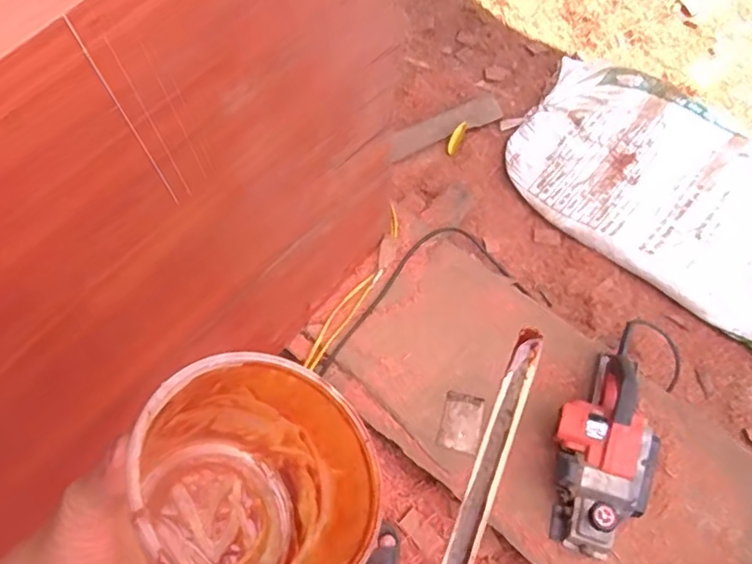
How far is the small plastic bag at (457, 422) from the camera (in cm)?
119.9
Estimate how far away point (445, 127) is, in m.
1.62
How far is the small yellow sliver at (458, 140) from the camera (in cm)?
162.5
